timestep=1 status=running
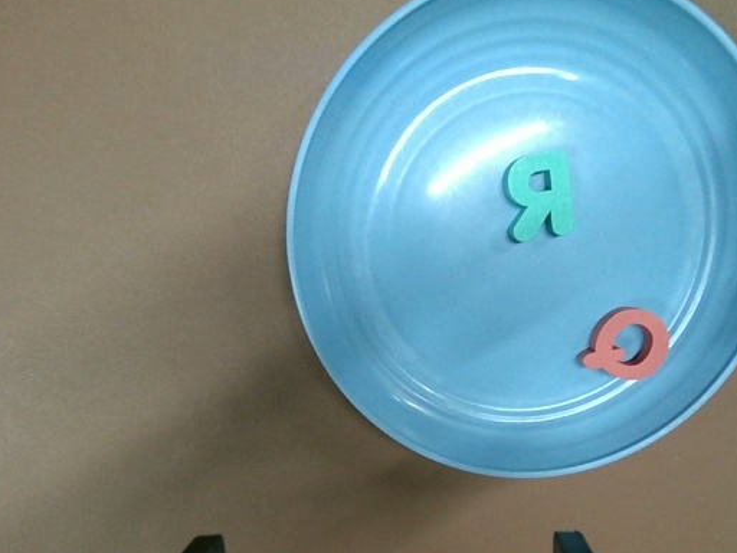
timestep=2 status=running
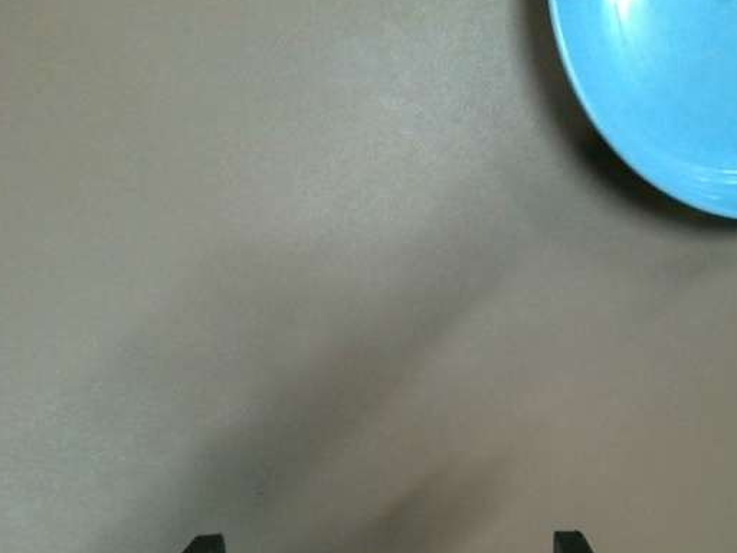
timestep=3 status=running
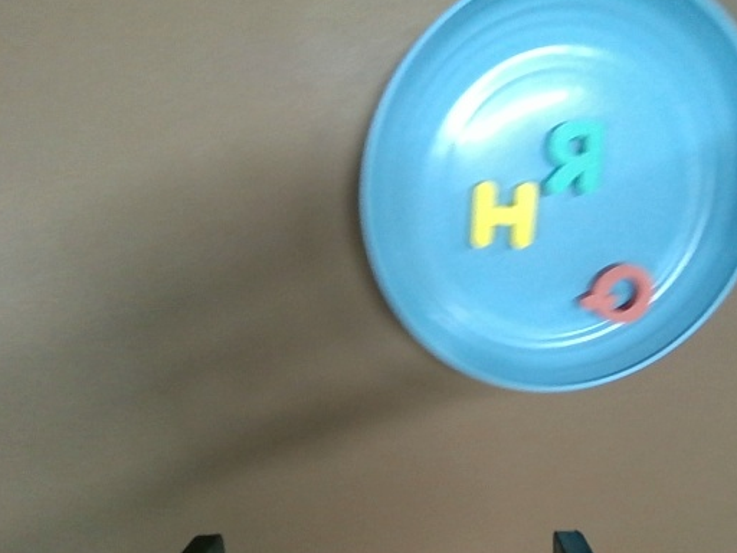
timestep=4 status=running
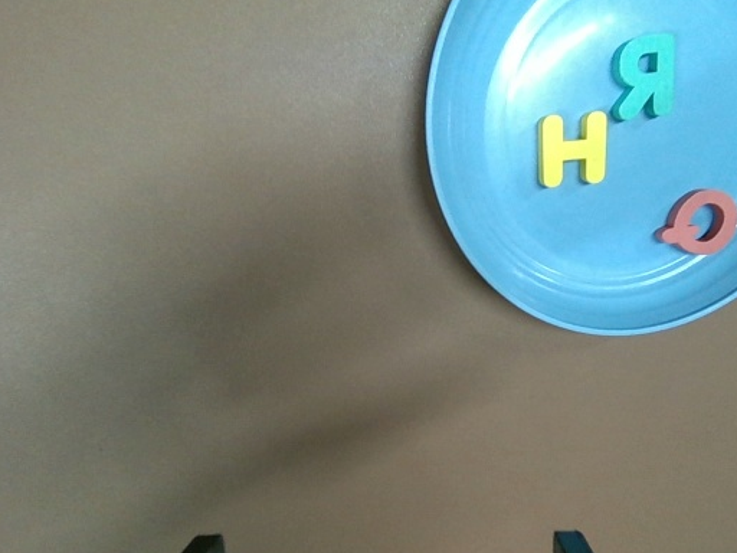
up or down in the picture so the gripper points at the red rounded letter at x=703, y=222 up
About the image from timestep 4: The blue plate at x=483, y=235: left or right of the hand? right
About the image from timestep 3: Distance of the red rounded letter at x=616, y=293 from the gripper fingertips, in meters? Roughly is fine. 0.20
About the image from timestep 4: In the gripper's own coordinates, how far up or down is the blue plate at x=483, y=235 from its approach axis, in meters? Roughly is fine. up 0.10
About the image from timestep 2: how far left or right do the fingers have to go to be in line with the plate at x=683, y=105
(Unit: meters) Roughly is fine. right 0.12
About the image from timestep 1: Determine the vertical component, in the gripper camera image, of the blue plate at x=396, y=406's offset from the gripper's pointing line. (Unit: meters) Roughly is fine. up 0.02
